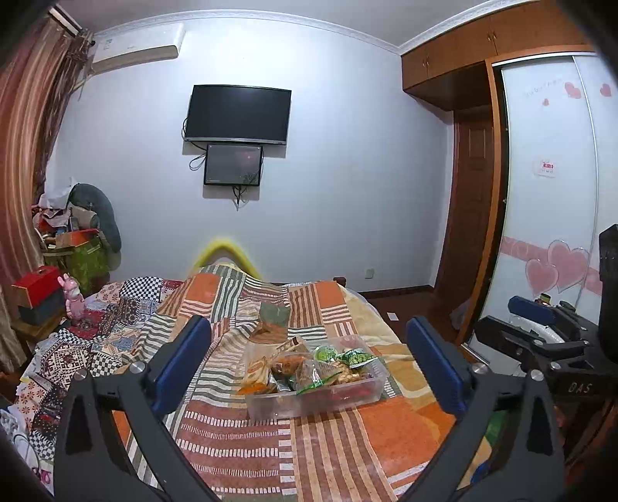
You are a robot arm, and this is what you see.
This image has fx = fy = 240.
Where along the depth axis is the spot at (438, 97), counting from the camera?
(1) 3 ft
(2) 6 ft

2

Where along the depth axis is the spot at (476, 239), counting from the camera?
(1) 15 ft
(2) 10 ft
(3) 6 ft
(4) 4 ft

3

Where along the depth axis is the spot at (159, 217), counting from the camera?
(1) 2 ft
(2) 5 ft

2

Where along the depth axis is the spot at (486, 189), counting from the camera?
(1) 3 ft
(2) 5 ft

2

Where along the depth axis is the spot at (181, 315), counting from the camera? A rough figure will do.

2 ft

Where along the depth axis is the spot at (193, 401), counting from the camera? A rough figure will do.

1 ft

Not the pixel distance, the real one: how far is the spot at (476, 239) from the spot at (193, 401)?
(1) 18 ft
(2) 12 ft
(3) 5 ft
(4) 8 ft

4

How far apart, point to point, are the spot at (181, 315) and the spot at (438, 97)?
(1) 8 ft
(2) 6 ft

1

